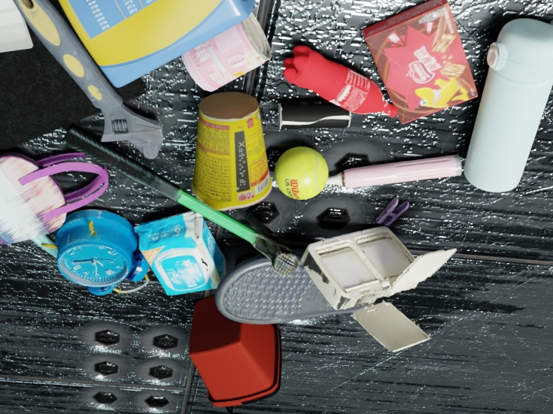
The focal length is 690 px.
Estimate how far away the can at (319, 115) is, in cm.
80.7
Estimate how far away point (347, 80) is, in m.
0.747
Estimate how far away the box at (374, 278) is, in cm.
87.4
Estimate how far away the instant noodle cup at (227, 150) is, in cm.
81.2
